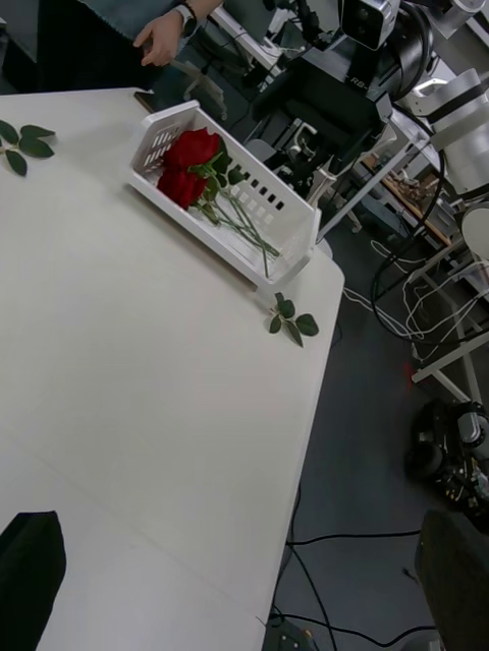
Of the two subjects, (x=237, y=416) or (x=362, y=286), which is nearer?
(x=237, y=416)

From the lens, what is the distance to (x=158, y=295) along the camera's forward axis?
1.965ft

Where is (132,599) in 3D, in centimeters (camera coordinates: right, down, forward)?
(-9.6, 24.2, 34.8)

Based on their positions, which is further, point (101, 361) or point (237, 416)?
point (237, 416)

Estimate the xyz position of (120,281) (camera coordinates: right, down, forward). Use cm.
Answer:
(-17.2, -6.3, 56.7)

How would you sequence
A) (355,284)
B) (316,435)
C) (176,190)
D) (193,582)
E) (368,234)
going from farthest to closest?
(368,234), (355,284), (316,435), (176,190), (193,582)

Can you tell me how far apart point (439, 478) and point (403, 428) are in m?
0.341

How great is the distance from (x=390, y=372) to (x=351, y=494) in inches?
44.75

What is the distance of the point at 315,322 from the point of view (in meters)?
0.813

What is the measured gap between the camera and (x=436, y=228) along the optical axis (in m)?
2.922

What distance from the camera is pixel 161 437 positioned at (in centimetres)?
46.1

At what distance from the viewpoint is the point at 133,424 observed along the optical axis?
0.449 meters

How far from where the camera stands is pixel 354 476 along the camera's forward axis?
1.818m

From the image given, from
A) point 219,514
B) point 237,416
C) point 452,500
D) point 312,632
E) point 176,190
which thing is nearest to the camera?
point 219,514

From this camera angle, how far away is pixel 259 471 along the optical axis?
0.518 meters

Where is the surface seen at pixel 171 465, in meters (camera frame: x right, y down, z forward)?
(-0.079, 0.157, 0.447)

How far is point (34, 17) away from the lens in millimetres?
2546

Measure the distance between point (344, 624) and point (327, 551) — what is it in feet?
0.724

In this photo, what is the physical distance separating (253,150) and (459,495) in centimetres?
211.3

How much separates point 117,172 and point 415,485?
2073mm

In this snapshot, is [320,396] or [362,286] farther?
[362,286]

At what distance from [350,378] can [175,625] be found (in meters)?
2.070

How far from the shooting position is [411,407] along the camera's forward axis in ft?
8.337
